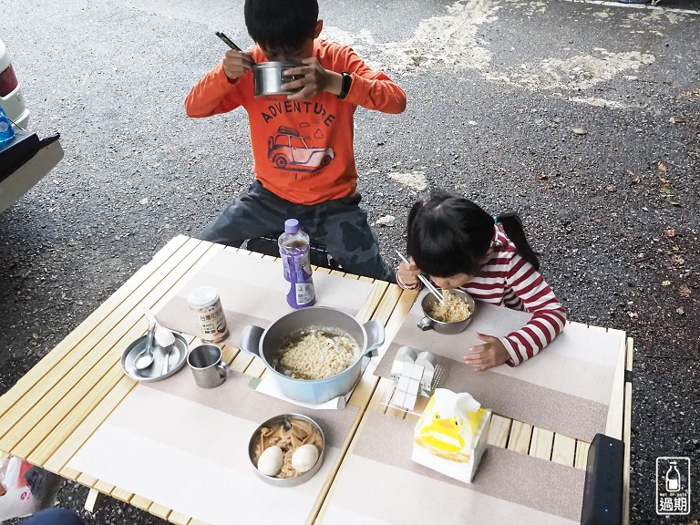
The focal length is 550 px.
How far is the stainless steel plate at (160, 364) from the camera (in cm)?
145.7
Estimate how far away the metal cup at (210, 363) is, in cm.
138.5
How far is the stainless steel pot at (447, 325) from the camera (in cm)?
152.9
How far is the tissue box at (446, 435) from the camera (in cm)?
113.0
